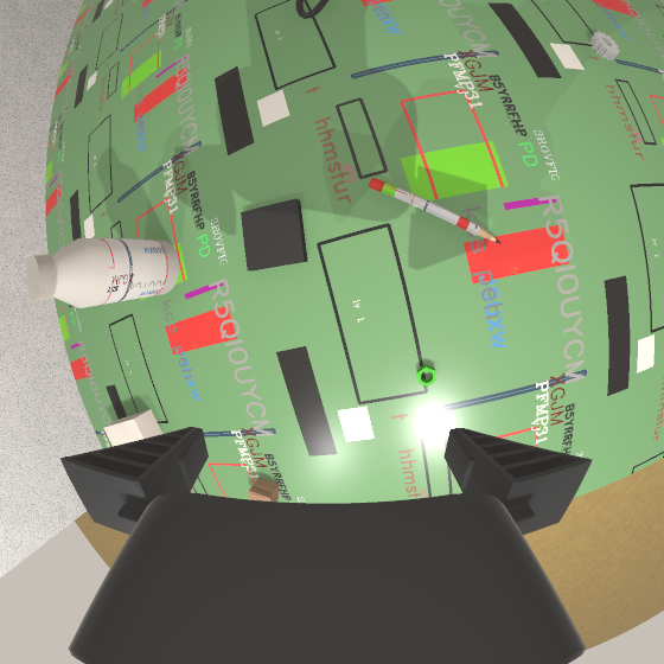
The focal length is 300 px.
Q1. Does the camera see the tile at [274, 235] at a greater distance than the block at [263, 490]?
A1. no

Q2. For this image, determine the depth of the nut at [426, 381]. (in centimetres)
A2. about 20.5 centimetres

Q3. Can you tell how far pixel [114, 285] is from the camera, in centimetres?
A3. about 17.5 centimetres

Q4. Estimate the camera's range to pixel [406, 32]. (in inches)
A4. about 6.0 inches

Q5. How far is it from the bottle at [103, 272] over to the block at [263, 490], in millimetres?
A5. about 229 millimetres

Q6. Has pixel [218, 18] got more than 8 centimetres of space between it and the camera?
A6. yes

